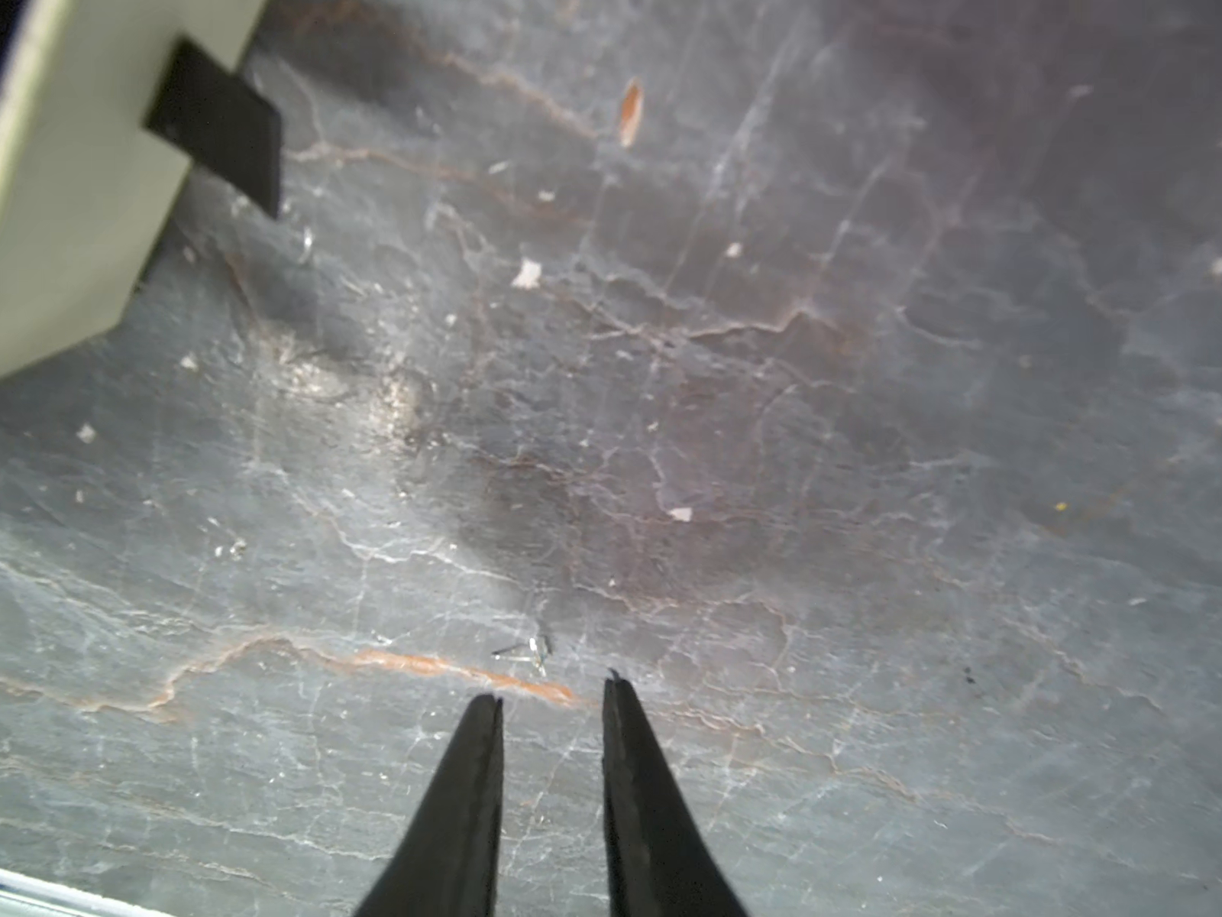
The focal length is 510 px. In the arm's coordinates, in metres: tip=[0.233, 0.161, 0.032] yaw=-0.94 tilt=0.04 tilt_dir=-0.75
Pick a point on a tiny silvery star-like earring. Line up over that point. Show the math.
Tiny silvery star-like earring: at (531, 650)
Where the gripper would land: (543, 633)
Offset right in the image: about -0.003 m
Offset up in the image: about -0.005 m
Image right, in the arm's axes = (cos(yaw), sin(yaw)) = (cos(-0.94), sin(-0.94)) = (0.590, -0.808)
Image up, in the arm's axes = (-sin(yaw), cos(yaw)) = (0.808, 0.590)
Move = offset right * image right + offset up * image up = -0.003 * (0.590, -0.808) + (-0.005) * (0.808, 0.590) = (-0.006, -0.001) m
Goal = tip + move = (0.233, 0.161) + (-0.006, -0.001) = (0.227, 0.160) m
Distance to move = sqrt((-0.006)^2 + (-0.001)^2) = 0.006 m
Lined up before the move (within 0.02 m)? 0.006 < 0.02, so yes
